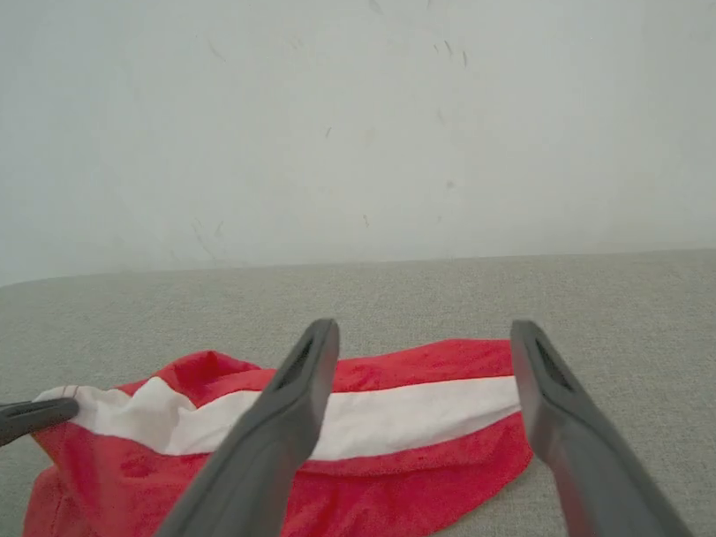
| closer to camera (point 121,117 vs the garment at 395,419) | garment at 395,419 |
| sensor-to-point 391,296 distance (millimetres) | 415 |
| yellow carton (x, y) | Not visible |
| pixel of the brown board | Not in view |
